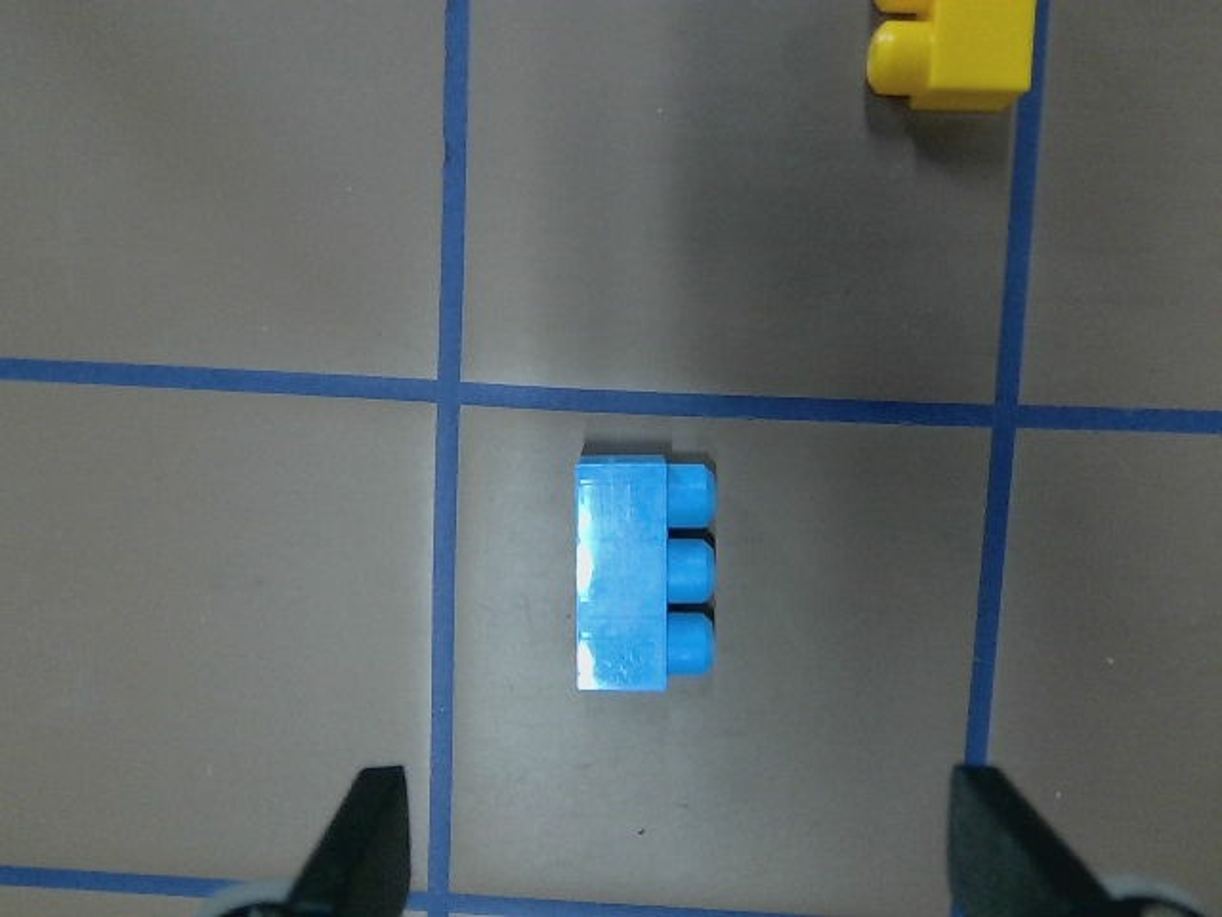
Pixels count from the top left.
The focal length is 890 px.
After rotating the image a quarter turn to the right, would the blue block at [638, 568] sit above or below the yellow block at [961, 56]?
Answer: Above.
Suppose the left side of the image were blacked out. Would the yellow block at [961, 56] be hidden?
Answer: No.
